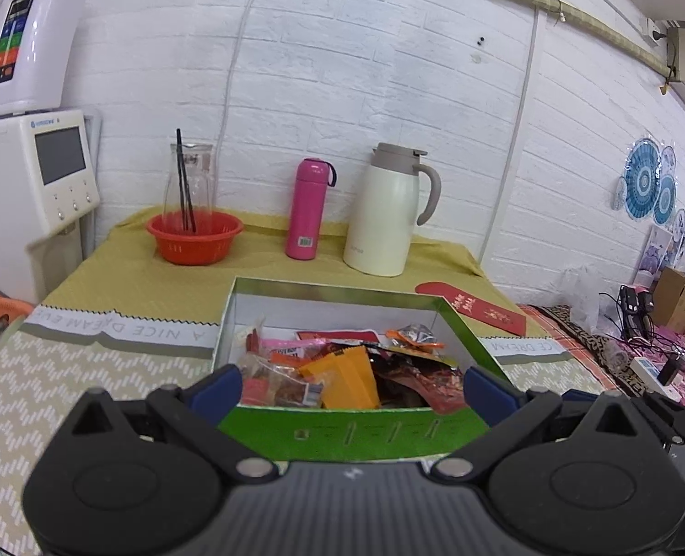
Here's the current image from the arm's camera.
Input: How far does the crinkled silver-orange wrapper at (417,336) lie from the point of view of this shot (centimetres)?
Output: approx. 39.8 centimetres
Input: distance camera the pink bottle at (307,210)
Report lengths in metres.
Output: approx. 0.653 metres
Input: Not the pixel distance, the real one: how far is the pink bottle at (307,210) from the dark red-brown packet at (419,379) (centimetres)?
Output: approx. 44.3 centimetres
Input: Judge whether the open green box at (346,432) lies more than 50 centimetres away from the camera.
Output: no
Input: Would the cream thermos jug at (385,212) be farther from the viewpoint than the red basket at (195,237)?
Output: yes
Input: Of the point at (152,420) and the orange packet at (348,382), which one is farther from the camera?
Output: the orange packet at (348,382)
